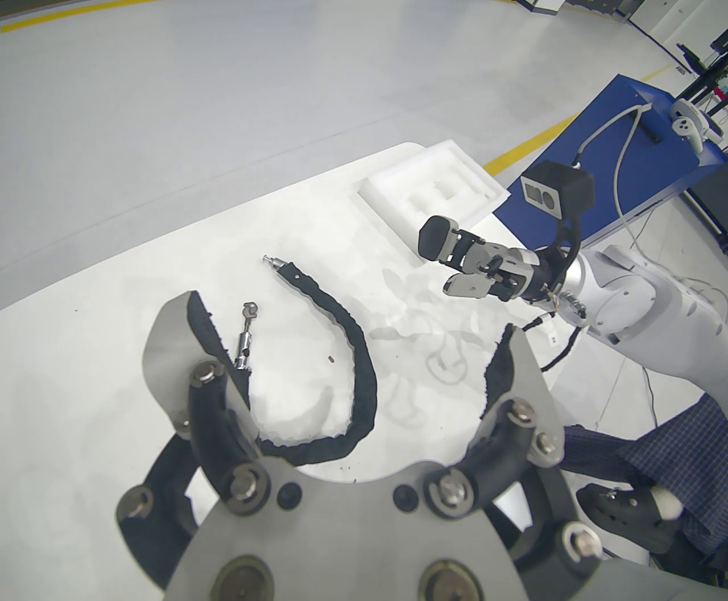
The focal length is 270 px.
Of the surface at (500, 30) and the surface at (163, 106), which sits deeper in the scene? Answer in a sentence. The surface at (500, 30) is the more distant one.
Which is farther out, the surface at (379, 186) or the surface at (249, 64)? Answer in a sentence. The surface at (249, 64) is more distant.
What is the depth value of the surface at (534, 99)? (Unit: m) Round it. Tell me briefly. Maybe 2.6 meters.
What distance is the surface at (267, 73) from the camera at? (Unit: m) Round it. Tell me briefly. 1.8 meters, roughly.
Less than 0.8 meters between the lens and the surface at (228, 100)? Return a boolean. False
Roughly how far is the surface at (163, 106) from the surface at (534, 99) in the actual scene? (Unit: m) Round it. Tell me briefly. About 3.3 meters.
